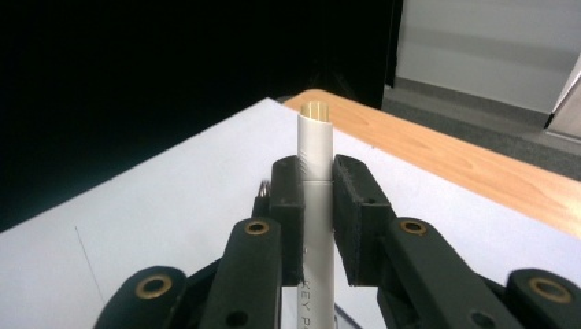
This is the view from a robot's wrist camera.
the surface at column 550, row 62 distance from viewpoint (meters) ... 1.22
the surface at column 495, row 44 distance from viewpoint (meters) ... 1.33
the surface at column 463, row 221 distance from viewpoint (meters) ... 0.25
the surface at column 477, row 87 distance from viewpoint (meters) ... 1.46
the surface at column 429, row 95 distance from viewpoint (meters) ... 1.66
